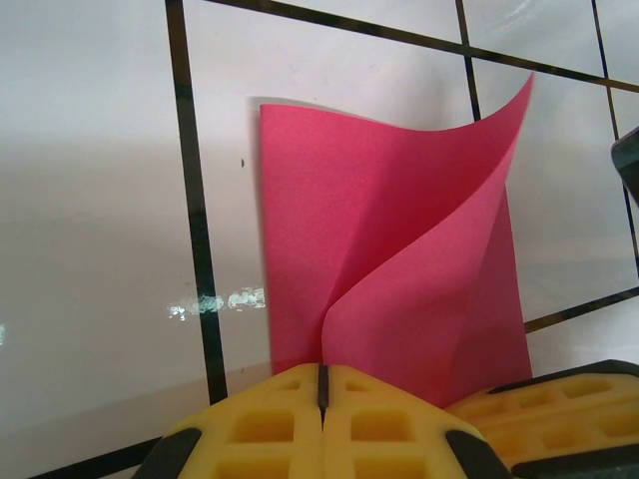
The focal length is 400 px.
how much to move the arm left or right and up or down so it lines up with the paper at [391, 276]
I need it in millimeters. -> 19 to the right; 16 up
How far in the gripper's pointing direction does the paper lie beyond the fingertips in millimeters? Just the number. -> 23
